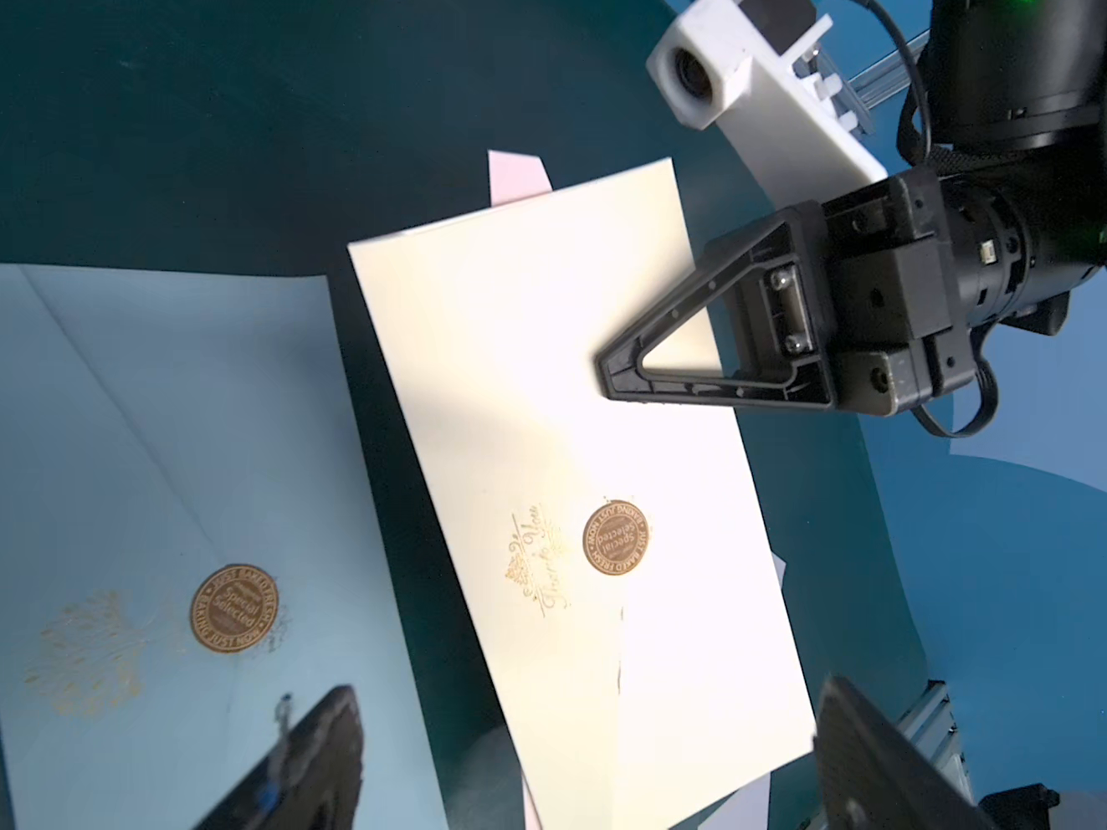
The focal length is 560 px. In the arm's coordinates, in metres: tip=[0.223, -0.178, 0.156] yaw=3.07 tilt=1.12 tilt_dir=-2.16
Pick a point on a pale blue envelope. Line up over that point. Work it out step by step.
Pale blue envelope: at (158, 448)
Going straight down, the gripper lands at: (276, 671)
Error right in the image ≈ -0.049 m
Error up in the image ≈ 0.061 m
Image right, in the arm's axes = (cos(yaw), sin(yaw)) = (cos(3.07), sin(3.07)) = (-0.997, 0.072)
Image up, in the arm's axes = (-sin(yaw), cos(yaw)) = (-0.072, -0.997)
Move = error right · image right + error up · image up = -0.049 · (-0.997, 0.072) + 0.061 · (-0.072, -0.997) = (0.044, -0.064) m
Target = tip + move = (0.223, -0.178) + (0.044, -0.064) = (0.267, -0.242) m
Length of the move = √(0.044² + (-0.064)²) = 0.078 m
Lined up to begin with (within 0.02 m)? 0.078 ≥ 0.02, so no
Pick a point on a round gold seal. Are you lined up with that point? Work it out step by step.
Round gold seal: at (230, 612)
Going straight down, the gripper lands at: (276, 671)
Error right in the image ≈ -0.017 m
Error up in the image ≈ 0.017 m
Image right, in the arm's axes = (cos(yaw), sin(yaw)) = (cos(3.07), sin(3.07)) = (-0.997, 0.072)
Image up, in the arm's axes = (-sin(yaw), cos(yaw)) = (-0.072, -0.997)
Move = error right · image right + error up · image up = -0.017 · (-0.997, 0.072) + 0.017 · (-0.072, -0.997) = (0.016, -0.018) m
Target = tip + move = (0.223, -0.178) + (0.016, -0.018) = (0.239, -0.196) m
Length of the move = √(0.016² + (-0.018)²) = 0.024 m
Lined up (within 0.02 m)? 0.024 ≥ 0.02, so no
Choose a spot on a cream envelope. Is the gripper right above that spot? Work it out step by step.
Cream envelope: at (643, 668)
Going straight down, the gripper lands at: (276, 671)
Error right in the image ≈ 0.091 m
Error up in the image ≈ 0.001 m
Image right, in the arm's axes = (cos(yaw), sin(yaw)) = (cos(3.07), sin(3.07)) = (-0.997, 0.072)
Image up, in the arm's axes = (-sin(yaw), cos(yaw)) = (-0.072, -0.997)
Move = error right · image right + error up · image up = 0.091 · (-0.997, 0.072) + 0.001 · (-0.072, -0.997) = (-0.091, 0.006) m
Target = tip + move = (0.223, -0.178) + (-0.091, 0.006) = (0.132, -0.172) m
Length of the move = √((-0.091)² + 0.006²) = 0.091 m
Lined up (within 0.02 m)? 0.091 ≥ 0.02, so no
